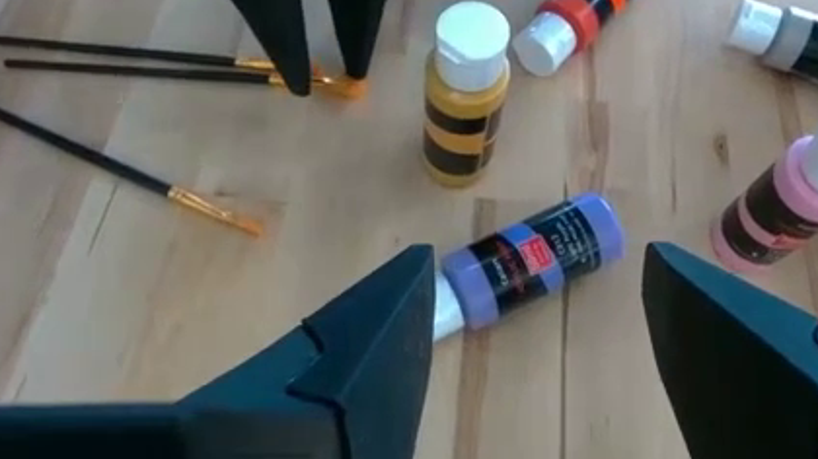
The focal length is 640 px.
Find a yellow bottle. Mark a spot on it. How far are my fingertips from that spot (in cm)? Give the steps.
Where the fingertips would meet: at (554, 275), depth ≈ 10.9 cm
Yellow bottle: at (464, 96), depth ≈ 24.4 cm
Ahead = object depth - fingertip depth = 24.4 - 10.9 = 13.5 cm
Right of the fingertips ≈ -2.1 cm
Down from the fingertips ≈ -4.6 cm
Distance = √(ahead² + right² + down²) = √(13.5² + (-2.1)² + (-4.6)²) = 14.4 cm
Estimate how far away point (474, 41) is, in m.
0.227
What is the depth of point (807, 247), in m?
0.314
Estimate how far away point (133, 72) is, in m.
0.317
